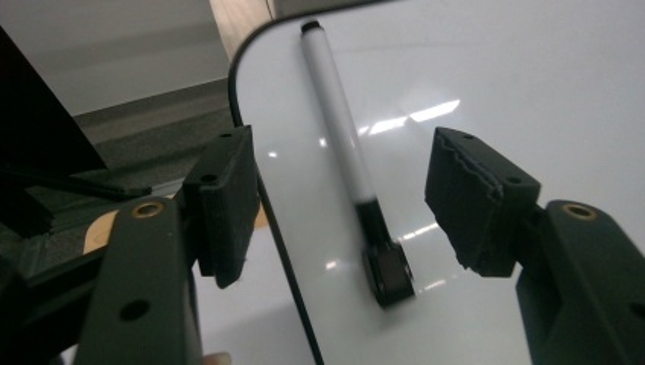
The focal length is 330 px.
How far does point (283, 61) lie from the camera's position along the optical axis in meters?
0.137

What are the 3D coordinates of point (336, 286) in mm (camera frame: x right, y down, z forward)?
(7, 44, 137)

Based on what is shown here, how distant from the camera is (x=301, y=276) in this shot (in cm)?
13.5

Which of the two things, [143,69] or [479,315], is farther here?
[143,69]

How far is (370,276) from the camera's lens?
13.9cm

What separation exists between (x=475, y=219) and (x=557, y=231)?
0.021 metres

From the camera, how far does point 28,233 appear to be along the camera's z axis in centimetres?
109.3

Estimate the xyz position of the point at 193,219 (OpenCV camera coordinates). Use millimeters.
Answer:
(-31, 9, 80)

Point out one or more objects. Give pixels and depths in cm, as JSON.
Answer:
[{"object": "marker", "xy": [346, 152], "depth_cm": 13.9}]

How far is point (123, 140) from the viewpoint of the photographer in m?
1.360

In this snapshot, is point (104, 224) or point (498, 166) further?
point (104, 224)

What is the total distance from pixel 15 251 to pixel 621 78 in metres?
1.481

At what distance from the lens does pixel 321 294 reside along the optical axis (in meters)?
0.136

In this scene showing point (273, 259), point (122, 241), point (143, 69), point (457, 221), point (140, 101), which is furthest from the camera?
point (140, 101)

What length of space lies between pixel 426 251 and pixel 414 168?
1.48 inches

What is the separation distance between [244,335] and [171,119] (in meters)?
1.377

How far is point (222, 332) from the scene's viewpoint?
268 millimetres

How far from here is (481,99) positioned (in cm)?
15.5
